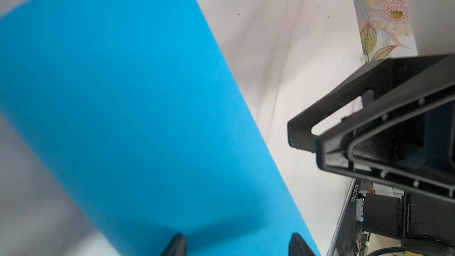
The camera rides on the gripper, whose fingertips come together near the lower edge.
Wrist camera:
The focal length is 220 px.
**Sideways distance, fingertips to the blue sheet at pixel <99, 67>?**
left 5.2 cm

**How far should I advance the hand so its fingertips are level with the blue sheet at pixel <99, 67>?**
2.2 cm

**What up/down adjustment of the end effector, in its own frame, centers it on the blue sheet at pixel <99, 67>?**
up 6.8 cm

